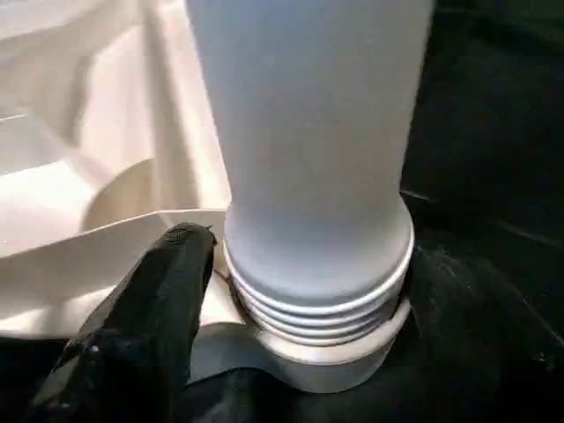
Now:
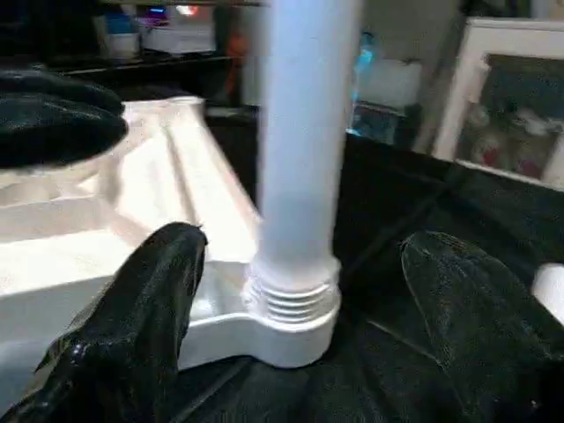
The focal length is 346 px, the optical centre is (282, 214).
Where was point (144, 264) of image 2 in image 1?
on the gripper
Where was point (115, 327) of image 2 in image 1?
on the gripper
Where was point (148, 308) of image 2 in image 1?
on the gripper
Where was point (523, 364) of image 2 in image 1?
on the gripper
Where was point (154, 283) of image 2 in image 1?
on the gripper
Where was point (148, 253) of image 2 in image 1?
on the gripper
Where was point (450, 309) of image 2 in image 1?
on the gripper
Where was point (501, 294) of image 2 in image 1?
on the gripper
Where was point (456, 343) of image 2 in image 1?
on the gripper
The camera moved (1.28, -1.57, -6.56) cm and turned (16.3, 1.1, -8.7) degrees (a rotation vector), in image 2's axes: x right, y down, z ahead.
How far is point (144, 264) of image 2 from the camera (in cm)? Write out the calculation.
In image 1: it moves with the camera, so can't triangulate
Depth by eye: about 7.4 cm
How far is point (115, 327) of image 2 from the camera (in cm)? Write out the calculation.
In image 1: it moves with the camera, so can't triangulate
Depth by eye: about 5.8 cm
